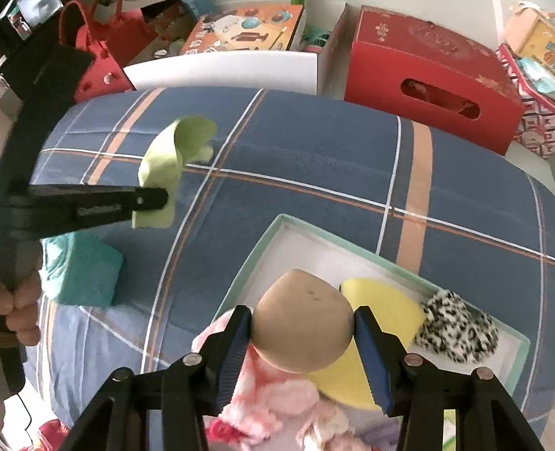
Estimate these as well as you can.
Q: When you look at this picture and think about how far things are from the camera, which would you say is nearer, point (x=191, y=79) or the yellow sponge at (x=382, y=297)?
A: The yellow sponge at (x=382, y=297) is the nearer one.
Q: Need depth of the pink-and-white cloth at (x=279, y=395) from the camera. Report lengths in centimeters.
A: The camera is 14.0 cm from the pink-and-white cloth at (x=279, y=395).
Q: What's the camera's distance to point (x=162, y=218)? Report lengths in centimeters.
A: I'd estimate 20.5 cm.
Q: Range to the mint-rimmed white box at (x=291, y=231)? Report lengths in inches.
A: Maybe 9.2 in.
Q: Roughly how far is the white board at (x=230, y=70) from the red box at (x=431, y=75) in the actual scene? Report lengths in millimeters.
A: roughly 324 mm
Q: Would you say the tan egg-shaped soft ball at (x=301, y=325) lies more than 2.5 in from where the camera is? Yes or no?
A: Yes
